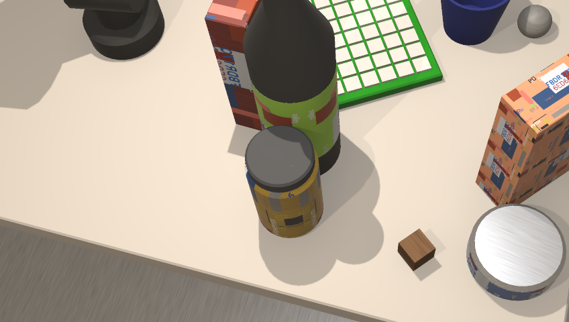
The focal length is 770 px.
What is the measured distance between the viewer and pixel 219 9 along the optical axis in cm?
65.8

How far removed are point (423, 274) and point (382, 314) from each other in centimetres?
5.5

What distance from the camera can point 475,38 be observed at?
0.822 meters

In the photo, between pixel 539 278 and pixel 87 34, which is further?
pixel 87 34

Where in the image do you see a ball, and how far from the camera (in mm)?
(535, 21), 806 mm

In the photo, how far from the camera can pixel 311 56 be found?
610mm

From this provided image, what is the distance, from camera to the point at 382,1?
0.854m

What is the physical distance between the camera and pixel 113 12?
0.819m

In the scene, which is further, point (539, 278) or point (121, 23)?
point (121, 23)

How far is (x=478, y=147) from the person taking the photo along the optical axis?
78.2 centimetres

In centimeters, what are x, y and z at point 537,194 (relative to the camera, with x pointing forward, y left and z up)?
(75.3, -24.6, -3.2)

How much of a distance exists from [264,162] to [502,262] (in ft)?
0.759

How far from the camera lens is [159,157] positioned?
810 mm

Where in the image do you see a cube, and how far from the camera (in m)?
[416,249], 0.713 m

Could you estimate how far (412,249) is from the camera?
0.714m

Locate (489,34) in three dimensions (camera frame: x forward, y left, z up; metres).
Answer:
(0.827, -0.220, 0.135)

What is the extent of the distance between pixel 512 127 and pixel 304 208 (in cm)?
19.4

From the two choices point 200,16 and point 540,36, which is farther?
point 200,16

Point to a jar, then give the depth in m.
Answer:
(284, 180), 0.651 m

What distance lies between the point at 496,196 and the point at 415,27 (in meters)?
0.214

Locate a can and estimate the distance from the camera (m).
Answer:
(515, 251), 0.693 m
